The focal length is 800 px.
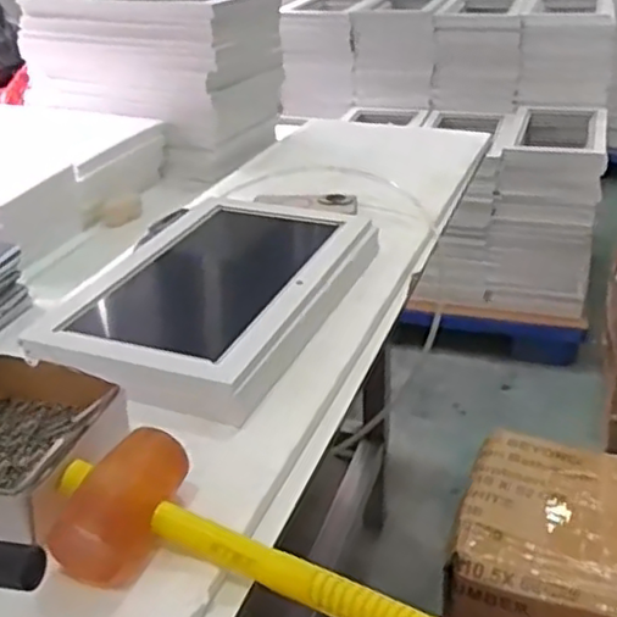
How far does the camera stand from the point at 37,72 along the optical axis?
1.473 metres

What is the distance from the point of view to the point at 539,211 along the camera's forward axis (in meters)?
2.166

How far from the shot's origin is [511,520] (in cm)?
94.6

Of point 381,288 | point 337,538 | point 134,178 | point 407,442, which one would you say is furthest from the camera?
point 407,442

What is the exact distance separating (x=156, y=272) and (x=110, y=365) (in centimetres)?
137.7

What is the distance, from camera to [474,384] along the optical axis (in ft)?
7.100

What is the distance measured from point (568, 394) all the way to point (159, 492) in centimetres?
174.6

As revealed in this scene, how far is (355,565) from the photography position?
173.2cm

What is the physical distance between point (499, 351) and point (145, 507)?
1.810 meters

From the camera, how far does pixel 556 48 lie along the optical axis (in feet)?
7.647

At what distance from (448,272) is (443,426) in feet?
1.399

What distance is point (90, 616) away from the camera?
58.4 cm

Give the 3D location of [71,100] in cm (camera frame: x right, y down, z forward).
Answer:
(-44.6, -39.1, 148.6)

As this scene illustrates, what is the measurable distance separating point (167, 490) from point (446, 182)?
39.66 inches

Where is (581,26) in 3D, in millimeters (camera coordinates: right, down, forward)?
(794, -822, 2279)

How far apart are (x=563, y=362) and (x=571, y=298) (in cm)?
19.7

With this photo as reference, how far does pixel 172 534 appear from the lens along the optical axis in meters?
0.633

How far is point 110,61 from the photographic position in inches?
59.36

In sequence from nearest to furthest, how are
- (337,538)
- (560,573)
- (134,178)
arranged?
1. (560,573)
2. (134,178)
3. (337,538)

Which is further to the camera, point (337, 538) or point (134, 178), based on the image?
point (337, 538)

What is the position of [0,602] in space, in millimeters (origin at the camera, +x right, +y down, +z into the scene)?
(-233, 222, 617)

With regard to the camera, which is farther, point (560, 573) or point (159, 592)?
point (560, 573)

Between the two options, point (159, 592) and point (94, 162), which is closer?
point (159, 592)
